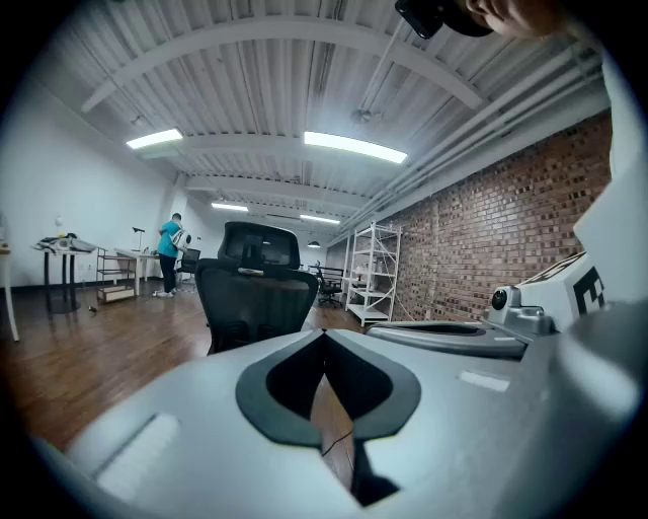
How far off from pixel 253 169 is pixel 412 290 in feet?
13.898

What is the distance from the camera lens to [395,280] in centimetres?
290.1

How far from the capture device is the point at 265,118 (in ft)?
5.657

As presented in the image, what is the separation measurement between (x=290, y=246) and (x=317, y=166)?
2979 mm

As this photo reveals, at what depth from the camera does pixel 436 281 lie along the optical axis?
193.1 centimetres

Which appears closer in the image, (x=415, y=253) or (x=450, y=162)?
(x=450, y=162)

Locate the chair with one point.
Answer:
[254,294]

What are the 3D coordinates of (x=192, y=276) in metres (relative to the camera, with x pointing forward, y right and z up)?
(4.188, -4.446, -0.679)

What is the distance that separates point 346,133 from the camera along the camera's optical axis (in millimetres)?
1949

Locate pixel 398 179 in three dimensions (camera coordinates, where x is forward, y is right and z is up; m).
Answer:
(2.275, 1.231, 1.281)

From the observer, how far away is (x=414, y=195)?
260.7 centimetres

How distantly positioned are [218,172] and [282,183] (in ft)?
5.867

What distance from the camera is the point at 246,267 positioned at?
1.697 feet

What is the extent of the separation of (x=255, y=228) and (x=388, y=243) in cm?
326.6

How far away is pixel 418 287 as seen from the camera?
7.513 feet

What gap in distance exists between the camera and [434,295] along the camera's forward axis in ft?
6.322

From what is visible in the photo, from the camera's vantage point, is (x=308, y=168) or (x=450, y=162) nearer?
(x=450, y=162)

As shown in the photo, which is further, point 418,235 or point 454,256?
point 418,235
